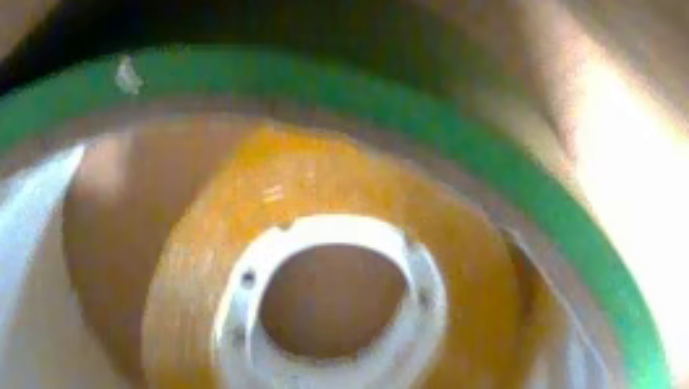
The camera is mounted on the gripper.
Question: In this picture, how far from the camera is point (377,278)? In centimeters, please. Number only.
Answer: 13.6

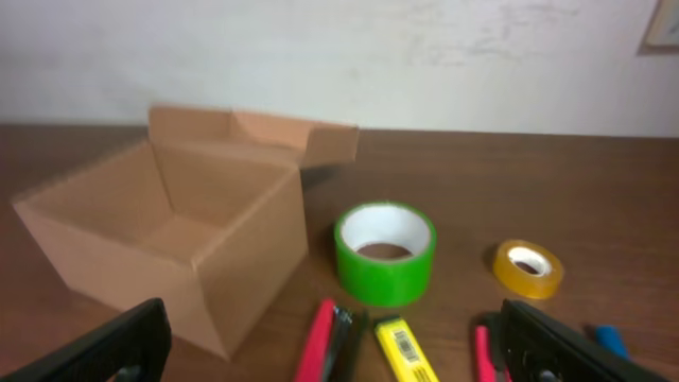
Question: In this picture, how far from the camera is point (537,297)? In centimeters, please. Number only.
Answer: 29.7

